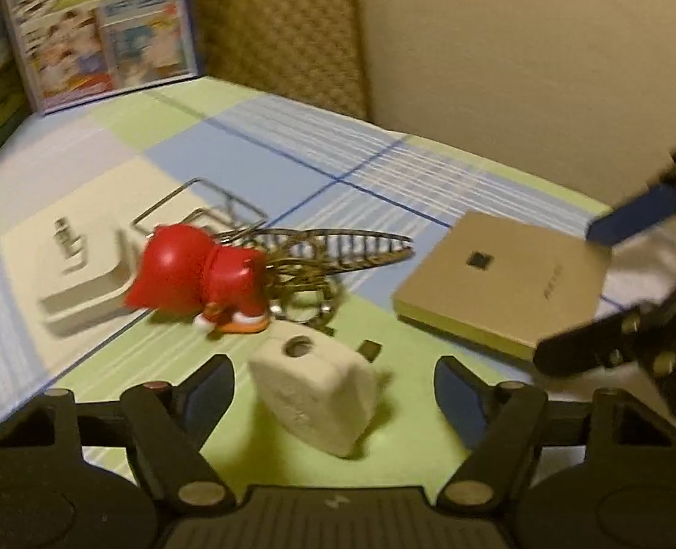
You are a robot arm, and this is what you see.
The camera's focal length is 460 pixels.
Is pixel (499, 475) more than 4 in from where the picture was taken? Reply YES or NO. NO
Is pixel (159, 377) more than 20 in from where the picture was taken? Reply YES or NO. NO
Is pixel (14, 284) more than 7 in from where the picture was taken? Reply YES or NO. YES
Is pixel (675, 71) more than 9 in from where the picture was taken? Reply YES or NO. YES
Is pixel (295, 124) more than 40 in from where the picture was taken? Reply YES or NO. NO
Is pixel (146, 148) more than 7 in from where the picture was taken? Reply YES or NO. YES
